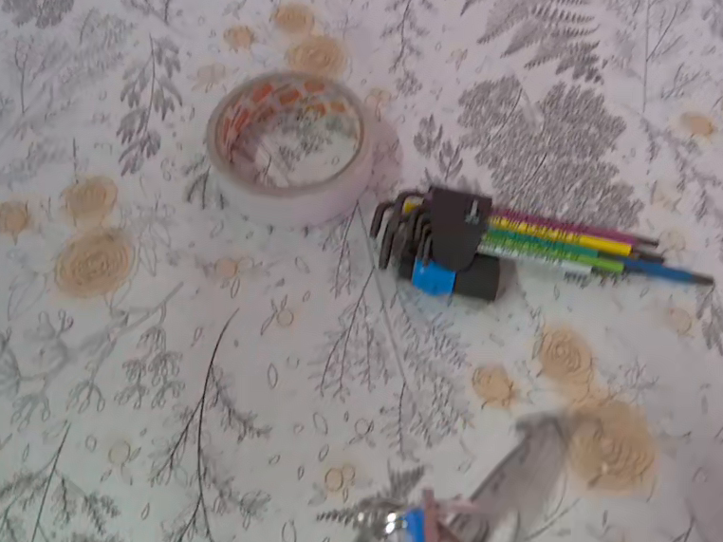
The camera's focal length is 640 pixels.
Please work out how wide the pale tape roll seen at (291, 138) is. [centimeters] 9.0
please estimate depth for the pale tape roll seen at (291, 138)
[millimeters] 360
